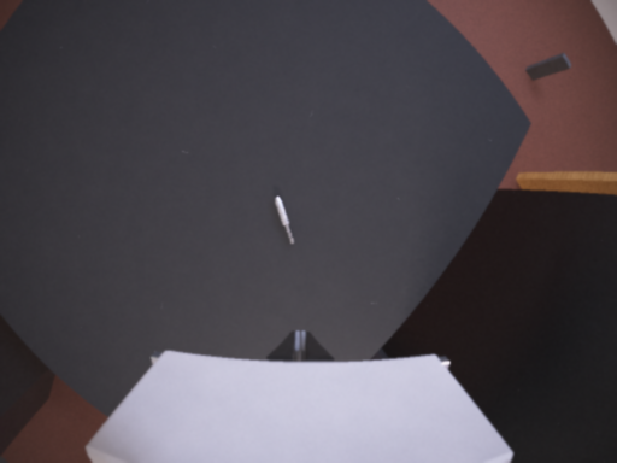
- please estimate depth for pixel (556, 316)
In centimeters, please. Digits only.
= 38
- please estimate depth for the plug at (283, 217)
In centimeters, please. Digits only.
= 39
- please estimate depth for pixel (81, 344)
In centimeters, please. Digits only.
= 38
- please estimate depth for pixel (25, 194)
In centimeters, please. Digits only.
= 32
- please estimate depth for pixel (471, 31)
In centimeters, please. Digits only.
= 109
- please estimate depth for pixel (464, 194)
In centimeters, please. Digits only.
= 44
